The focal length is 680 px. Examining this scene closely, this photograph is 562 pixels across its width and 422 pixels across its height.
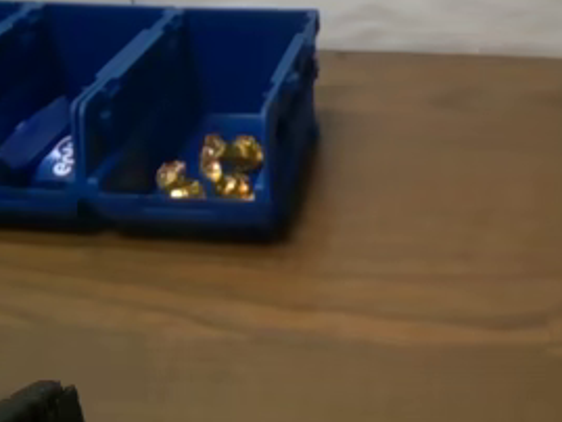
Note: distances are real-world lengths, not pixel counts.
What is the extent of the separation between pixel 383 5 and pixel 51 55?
0.26m

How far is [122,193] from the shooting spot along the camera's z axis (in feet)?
1.26

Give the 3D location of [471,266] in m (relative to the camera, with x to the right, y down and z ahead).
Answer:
(0.099, 0.029, 0.345)

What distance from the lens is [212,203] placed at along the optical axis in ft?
1.17

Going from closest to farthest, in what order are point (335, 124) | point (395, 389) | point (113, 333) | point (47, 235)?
point (395, 389) < point (113, 333) < point (47, 235) < point (335, 124)

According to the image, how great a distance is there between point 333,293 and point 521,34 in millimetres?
336

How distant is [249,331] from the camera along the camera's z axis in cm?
33.1

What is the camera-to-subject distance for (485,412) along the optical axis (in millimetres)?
275

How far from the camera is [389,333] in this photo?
31.6cm

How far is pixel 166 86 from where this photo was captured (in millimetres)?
427

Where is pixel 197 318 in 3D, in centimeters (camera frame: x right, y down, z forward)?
(-3.8, 5.1, 34.2)

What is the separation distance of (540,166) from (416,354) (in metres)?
0.17

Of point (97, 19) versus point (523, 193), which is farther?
point (97, 19)

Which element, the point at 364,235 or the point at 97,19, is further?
the point at 97,19

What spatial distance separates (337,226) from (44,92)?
0.22 metres

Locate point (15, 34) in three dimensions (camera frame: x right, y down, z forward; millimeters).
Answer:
(-157, -107, 442)

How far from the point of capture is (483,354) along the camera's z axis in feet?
0.98

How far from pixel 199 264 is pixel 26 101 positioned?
0.560 feet

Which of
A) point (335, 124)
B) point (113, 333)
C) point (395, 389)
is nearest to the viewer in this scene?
point (395, 389)

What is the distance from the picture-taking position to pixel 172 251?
1.261 ft

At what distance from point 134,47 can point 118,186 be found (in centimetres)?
8.1

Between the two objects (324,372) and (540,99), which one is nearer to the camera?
(324,372)

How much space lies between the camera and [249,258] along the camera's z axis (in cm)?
37.3
